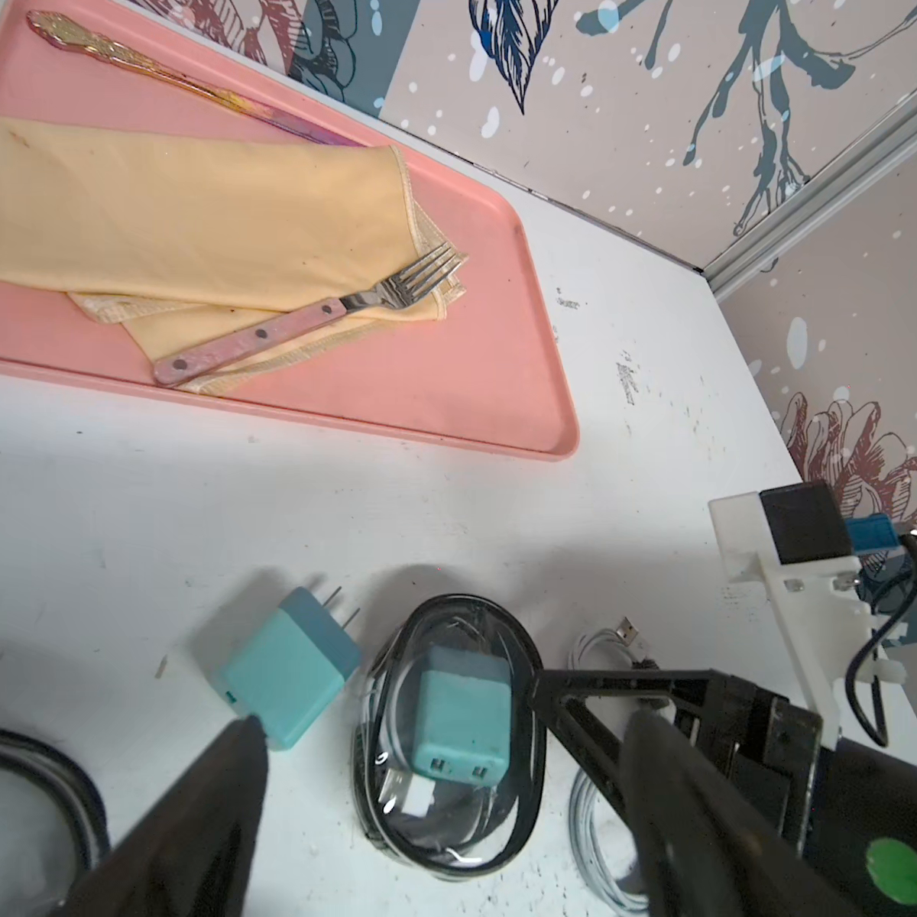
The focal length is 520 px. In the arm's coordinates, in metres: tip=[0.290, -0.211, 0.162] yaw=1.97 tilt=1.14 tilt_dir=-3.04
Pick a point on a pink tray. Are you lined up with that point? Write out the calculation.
Pink tray: at (459, 380)
Spot straight below the gripper: (236, 781)
Error right in the picture ≈ 0.102 m
Error up in the picture ≈ 0.231 m
Picture right, in the arm's axes = (cos(yaw), sin(yaw)) = (cos(1.97), sin(1.97)) = (-0.389, 0.921)
Picture up, in the arm's axes = (-sin(yaw), cos(yaw)) = (-0.921, -0.389)
Move = error right × picture right + error up × picture up = 0.102 × (-0.389, 0.921) + 0.231 × (-0.921, -0.389) = (-0.252, 0.004) m
Goal = tip + move = (0.290, -0.211) + (-0.252, 0.004) = (0.038, -0.207) m
Distance to move = √((-0.252)² + 0.004²) = 0.252 m
Lined up (within 0.02 m)? 0.252 ≥ 0.02, so no
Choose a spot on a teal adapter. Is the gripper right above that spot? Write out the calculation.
Teal adapter: at (464, 695)
Spot straight below the gripper: (236, 781)
Error right in the picture ≈ 0.078 m
Error up in the picture ≈ 0.030 m
Picture right, in the arm's axes = (cos(yaw), sin(yaw)) = (cos(1.97), sin(1.97)) = (-0.389, 0.921)
Picture up, in the arm's axes = (-sin(yaw), cos(yaw)) = (-0.921, -0.389)
Move = error right × picture right + error up × picture up = 0.078 × (-0.389, 0.921) + 0.030 × (-0.921, -0.389) = (-0.058, 0.060) m
Goal = tip + move = (0.290, -0.211) + (-0.058, 0.060) = (0.232, -0.151) m
Distance to move = √((-0.058)² + 0.060²) = 0.083 m
Lined up (within 0.02 m)? 0.083 ≥ 0.02, so no
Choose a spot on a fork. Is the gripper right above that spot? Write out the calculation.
Fork: at (413, 281)
Spot straight below the gripper: (236, 781)
Error right in the picture ≈ 0.055 m
Error up in the picture ≈ 0.286 m
Picture right, in the arm's axes = (cos(yaw), sin(yaw)) = (cos(1.97), sin(1.97)) = (-0.389, 0.921)
Picture up, in the arm's axes = (-sin(yaw), cos(yaw)) = (-0.921, -0.389)
Move = error right × picture right + error up × picture up = 0.055 × (-0.389, 0.921) + 0.286 × (-0.921, -0.389) = (-0.285, -0.061) m
Goal = tip + move = (0.290, -0.211) + (-0.285, -0.061) = (0.005, -0.272) m
Distance to move = √((-0.285)² + (-0.061)²) = 0.291 m
Lined up (within 0.02 m)? 0.291 ≥ 0.02, so no
